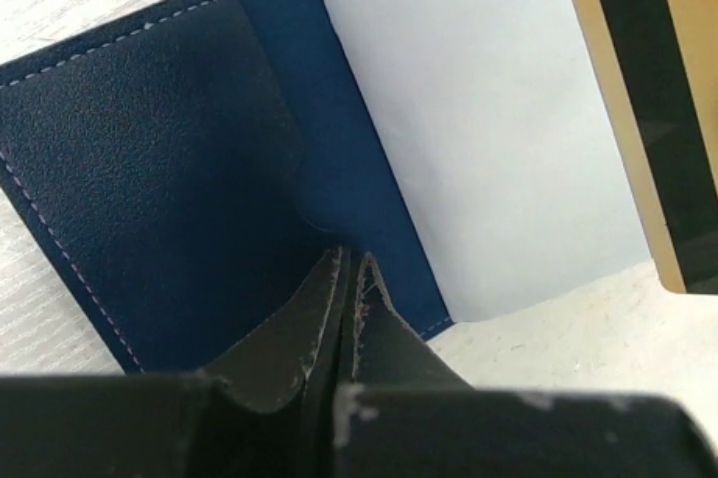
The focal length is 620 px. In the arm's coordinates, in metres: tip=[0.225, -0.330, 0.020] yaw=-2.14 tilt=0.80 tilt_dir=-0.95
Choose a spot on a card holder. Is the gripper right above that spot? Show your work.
Card holder: at (181, 151)
Going straight down, the gripper lands at: (342, 263)
Gap right in the image ≈ -0.038 m
Gap up in the image ≈ 0.029 m
Image right, in the arm's axes = (cos(yaw), sin(yaw)) = (cos(-2.14), sin(-2.14)) = (-0.539, -0.842)
Image up, in the arm's axes = (-sin(yaw), cos(yaw)) = (0.842, -0.539)
Move = gap right × image right + gap up × image up = -0.038 × (-0.539, -0.842) + 0.029 × (0.842, -0.539) = (0.045, 0.016) m
Target = tip + move = (0.225, -0.330) + (0.045, 0.016) = (0.270, -0.314) m
Distance to move = √(0.045² + 0.016²) = 0.048 m
Lined up (within 0.02 m)? 0.048 ≥ 0.02, so no
